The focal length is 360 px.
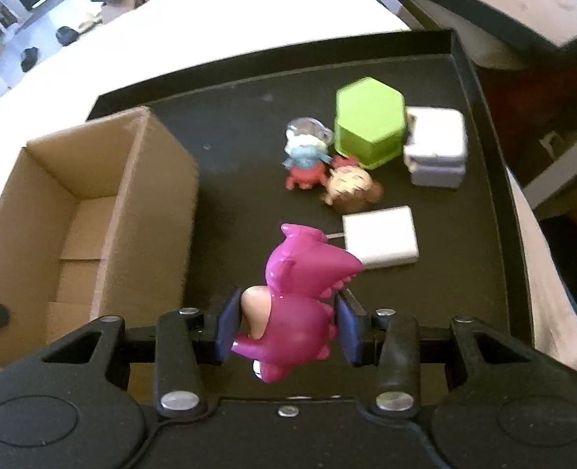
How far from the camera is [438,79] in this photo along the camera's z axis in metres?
0.286

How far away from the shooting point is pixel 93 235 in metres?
0.297

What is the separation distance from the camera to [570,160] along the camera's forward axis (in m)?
0.427

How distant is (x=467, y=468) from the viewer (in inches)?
1.57

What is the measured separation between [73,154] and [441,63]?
1.115 ft

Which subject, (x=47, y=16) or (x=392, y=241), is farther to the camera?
(x=47, y=16)

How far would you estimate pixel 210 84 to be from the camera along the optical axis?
0.354 metres

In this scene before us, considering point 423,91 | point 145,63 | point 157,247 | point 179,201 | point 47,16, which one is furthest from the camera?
point 47,16

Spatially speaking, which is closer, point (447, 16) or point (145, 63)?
point (447, 16)

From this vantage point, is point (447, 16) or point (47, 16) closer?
point (447, 16)

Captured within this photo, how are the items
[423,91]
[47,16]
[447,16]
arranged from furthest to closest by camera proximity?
1. [47,16]
2. [447,16]
3. [423,91]

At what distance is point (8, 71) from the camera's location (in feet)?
5.510

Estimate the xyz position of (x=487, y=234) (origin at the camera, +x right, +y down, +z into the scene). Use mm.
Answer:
(138, 2, 228)

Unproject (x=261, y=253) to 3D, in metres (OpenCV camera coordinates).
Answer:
(-0.020, 0.014, 0.267)

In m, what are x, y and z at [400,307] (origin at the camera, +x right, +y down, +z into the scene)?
(0.073, 0.048, 0.227)

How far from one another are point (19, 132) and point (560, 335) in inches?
28.00

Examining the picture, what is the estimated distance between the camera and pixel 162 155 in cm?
23.1

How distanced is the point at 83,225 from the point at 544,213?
2.095 ft

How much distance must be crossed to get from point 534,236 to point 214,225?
9.59 inches

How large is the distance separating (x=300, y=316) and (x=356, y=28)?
33.0 cm

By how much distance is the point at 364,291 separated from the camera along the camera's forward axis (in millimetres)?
237

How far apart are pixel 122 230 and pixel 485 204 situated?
24.1 cm

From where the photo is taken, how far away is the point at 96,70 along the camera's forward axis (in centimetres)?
45.6
